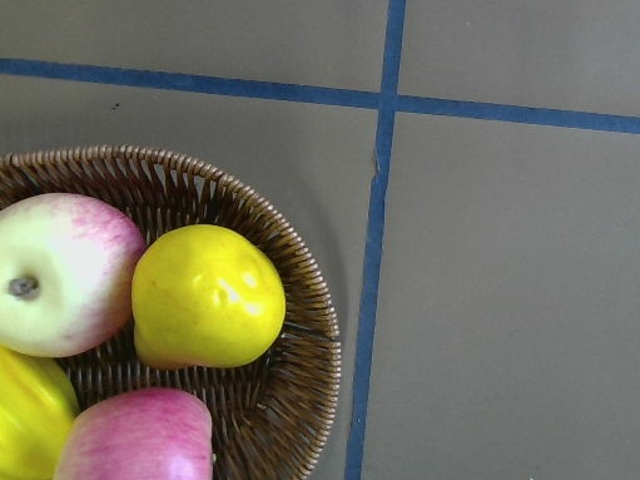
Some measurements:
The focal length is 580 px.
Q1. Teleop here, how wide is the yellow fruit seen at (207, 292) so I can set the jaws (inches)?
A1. About 2.8 inches.

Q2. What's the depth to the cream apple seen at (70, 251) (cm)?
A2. About 26.7 centimetres.

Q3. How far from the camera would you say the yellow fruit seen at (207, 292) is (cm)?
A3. About 26.8 centimetres.

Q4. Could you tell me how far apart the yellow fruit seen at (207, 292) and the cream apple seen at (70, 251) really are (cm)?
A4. About 6.6 centimetres.

